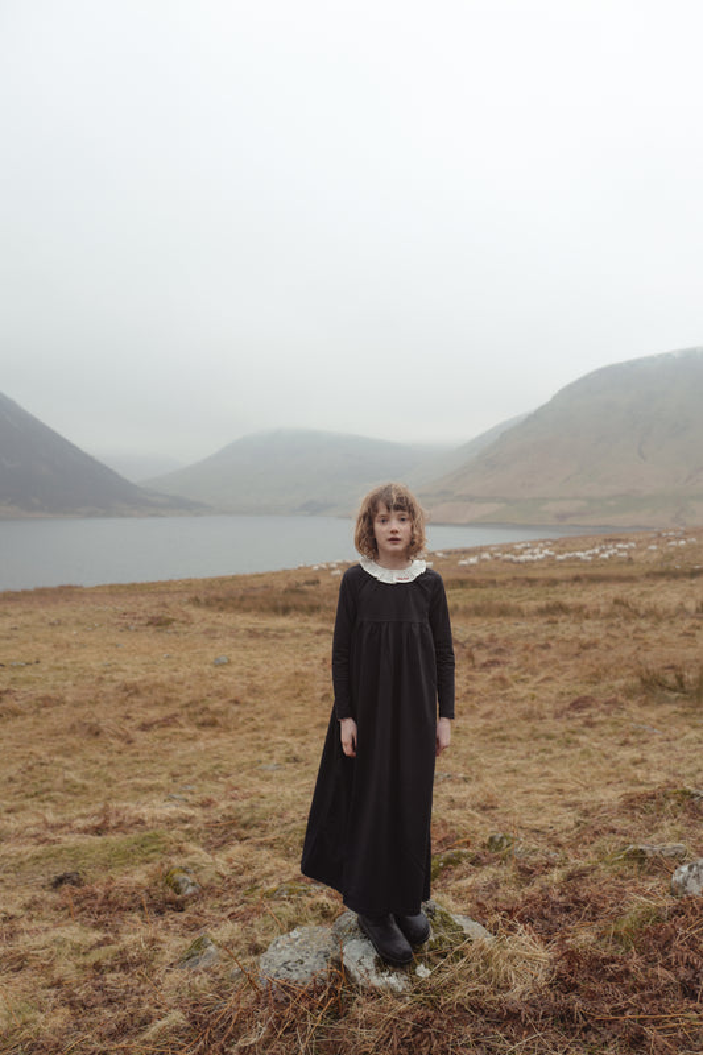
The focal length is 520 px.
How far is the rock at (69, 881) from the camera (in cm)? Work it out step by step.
Opposite edges: (50, 881), (84, 879)
Physical span ≈ 26.0 cm
Span in pixels = √((84 − 50)² + (881 − 879)²) = 34 px
Distance = focal length × physical span ÷ span in pixels = 520 × 26.0 ÷ 34 = 397.6 cm
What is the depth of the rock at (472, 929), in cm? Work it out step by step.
Opposite edges: (451, 913), (490, 940)
Physical span ≈ 25.1 cm
Span in pixels = √((490 − 451)² + (940 − 913)²) = 47 px
Distance = focal length × physical span ÷ span in pixels = 520 × 25.1 ÷ 47 = 277.7 cm
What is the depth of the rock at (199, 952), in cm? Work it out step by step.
Opposite edges: (180, 967), (213, 941)
Physical span ≈ 23.5 cm
Span in pixels = √((213 − 180)² + (967 − 941)²) = 42 px
Distance = focal length × physical span ÷ span in pixels = 520 × 23.5 ÷ 42 = 291.0 cm
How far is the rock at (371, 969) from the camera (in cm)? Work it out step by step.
Opposite edges: (344, 941), (404, 992)
Physical span ≈ 37.8 cm
Span in pixels = √((404 − 344)² + (992 − 941)²) = 79 px
Distance = focal length × physical span ÷ span in pixels = 520 × 37.8 ÷ 79 = 248.8 cm
